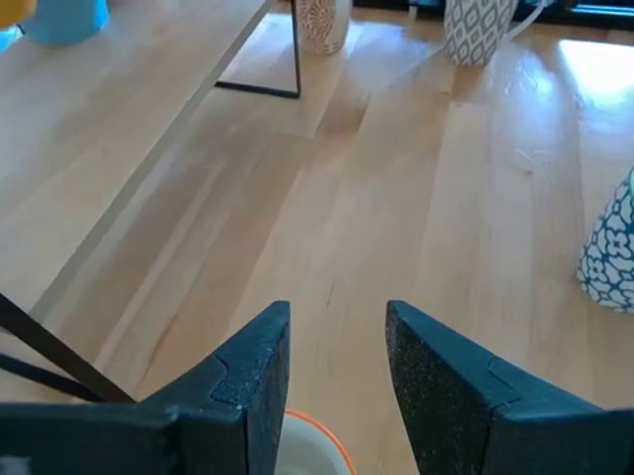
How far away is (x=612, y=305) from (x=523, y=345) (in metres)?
0.080

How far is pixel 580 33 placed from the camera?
0.608 metres

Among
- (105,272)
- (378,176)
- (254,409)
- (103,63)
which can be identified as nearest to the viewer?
(254,409)

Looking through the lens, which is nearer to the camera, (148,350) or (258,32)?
(148,350)

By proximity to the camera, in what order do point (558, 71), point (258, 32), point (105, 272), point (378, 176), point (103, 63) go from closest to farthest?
1. point (103, 63)
2. point (105, 272)
3. point (378, 176)
4. point (558, 71)
5. point (258, 32)

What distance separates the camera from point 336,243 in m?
0.405

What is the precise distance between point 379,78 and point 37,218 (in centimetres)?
44.9

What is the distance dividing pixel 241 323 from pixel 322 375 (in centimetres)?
8.1

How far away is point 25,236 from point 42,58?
0.196m

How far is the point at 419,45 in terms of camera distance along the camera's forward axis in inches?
23.85

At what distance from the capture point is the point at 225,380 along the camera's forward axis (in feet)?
0.209

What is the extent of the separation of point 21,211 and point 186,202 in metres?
0.204

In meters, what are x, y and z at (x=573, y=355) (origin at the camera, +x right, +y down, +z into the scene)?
(0.197, 0.091, 0.335)

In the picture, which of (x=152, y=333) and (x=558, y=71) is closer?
(x=152, y=333)

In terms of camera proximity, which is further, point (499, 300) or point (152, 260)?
point (152, 260)

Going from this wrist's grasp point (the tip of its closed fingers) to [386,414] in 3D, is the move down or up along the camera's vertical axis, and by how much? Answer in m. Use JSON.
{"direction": "down", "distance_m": 0.109}

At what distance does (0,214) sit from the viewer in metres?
0.240

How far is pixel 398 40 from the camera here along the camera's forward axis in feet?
2.018

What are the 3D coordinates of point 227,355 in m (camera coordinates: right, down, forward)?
(-0.015, 0.020, 0.072)

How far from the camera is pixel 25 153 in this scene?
0.892ft

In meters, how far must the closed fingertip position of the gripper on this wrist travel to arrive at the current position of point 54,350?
0.186

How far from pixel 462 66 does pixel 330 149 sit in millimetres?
234

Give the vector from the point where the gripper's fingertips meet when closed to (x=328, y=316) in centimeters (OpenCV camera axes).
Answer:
(0.4, 4.6, 24.9)

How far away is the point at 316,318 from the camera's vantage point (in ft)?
1.176

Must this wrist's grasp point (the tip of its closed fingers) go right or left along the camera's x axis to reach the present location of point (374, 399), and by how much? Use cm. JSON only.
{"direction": "right", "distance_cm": 3.7}

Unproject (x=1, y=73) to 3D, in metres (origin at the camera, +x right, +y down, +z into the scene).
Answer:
(-0.255, -0.133, 0.331)

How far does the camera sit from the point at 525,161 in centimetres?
46.2
